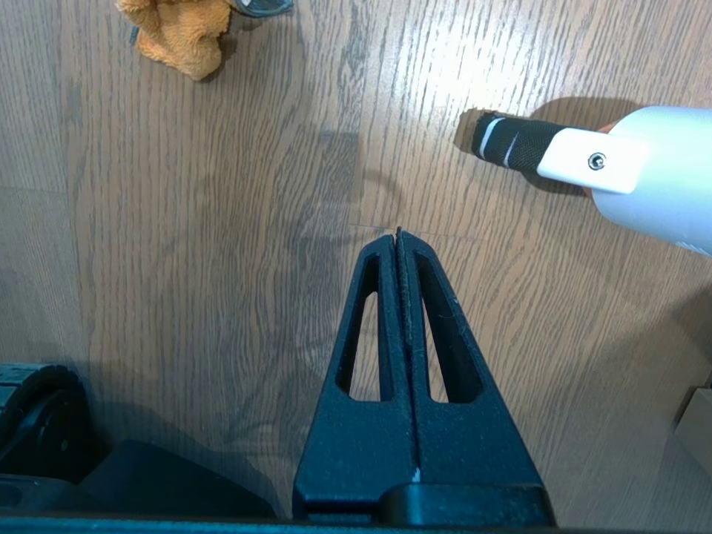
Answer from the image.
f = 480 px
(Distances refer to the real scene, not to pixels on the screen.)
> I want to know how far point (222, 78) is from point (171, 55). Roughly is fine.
4 cm
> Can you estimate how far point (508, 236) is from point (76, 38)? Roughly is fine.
39 cm
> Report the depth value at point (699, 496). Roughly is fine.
53 cm
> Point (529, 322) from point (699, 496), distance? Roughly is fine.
31 cm
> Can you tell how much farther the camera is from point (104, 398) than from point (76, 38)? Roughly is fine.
13 cm
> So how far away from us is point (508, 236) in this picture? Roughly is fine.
42 cm
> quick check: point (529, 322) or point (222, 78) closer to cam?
point (222, 78)
